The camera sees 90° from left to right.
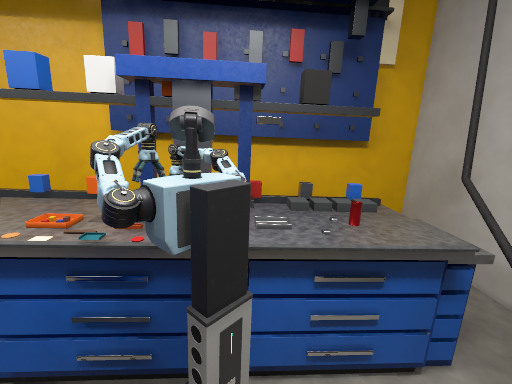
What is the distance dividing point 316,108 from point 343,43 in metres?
1.81

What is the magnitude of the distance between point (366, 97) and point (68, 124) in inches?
154.42

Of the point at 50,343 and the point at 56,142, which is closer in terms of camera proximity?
the point at 50,343

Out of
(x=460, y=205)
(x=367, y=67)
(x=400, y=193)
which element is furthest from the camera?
(x=400, y=193)

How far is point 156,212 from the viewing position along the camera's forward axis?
778 millimetres

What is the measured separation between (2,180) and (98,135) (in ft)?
4.75

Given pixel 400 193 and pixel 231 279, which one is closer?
pixel 231 279

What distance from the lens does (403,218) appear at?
1876 millimetres

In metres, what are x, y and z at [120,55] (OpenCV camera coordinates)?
(-0.886, -0.892, 1.677)

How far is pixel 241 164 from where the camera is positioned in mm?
1985

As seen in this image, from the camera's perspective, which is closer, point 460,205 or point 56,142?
point 460,205

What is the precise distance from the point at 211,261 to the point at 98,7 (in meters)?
3.79

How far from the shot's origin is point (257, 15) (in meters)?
3.08

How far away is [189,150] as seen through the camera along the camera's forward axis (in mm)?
854

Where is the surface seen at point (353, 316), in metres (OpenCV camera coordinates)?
(0.552, 0.705, 1.451)

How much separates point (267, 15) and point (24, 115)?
10.896 ft

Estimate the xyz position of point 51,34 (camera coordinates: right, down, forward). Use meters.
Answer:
(-2.484, -1.913, 3.116)

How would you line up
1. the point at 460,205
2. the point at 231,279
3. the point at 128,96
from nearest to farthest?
the point at 231,279 → the point at 128,96 → the point at 460,205

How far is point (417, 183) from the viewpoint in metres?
3.61

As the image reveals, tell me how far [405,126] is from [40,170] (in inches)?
199.75

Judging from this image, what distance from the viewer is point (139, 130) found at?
3.554 ft

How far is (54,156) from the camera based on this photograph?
3.43 meters

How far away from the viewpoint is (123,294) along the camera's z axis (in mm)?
1378
